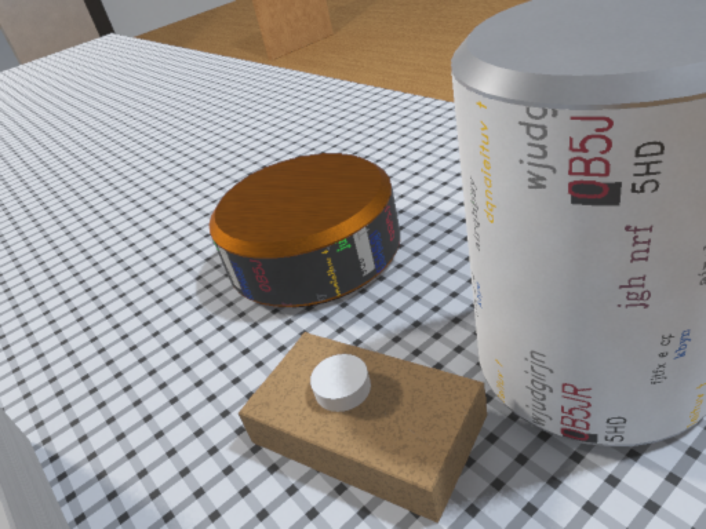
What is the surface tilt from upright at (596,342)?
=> 0°.
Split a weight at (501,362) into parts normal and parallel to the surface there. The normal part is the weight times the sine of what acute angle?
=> 0°.
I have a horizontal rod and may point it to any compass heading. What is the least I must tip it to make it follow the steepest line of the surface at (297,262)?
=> 90°.
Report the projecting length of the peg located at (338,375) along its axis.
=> 0.6 centimetres.
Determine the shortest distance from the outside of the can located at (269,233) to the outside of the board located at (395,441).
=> 2.9 centimetres.
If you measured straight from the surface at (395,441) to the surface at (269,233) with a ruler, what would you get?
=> 10.4 centimetres.
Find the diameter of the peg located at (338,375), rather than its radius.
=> 1.8 centimetres.
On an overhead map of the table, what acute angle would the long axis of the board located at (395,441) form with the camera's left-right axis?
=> 31°.
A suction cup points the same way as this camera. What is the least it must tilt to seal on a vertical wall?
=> 36°.
